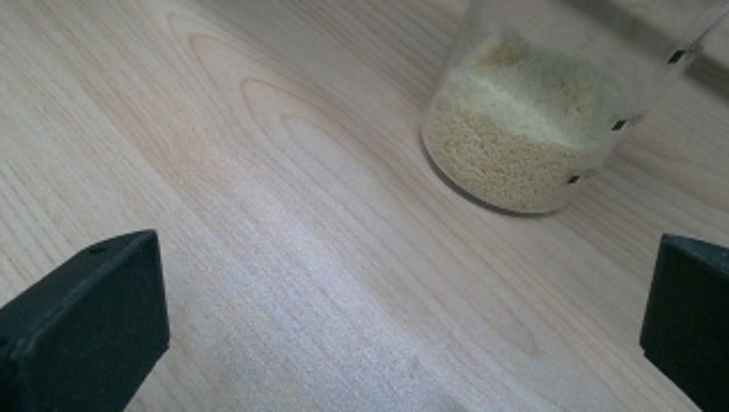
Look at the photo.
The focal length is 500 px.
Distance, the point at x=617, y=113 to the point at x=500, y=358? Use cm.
7.1
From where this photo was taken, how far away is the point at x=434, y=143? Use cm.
16.1
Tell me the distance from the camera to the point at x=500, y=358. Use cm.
12.6
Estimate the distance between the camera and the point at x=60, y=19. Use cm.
16.8
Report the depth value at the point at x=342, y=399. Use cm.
11.0
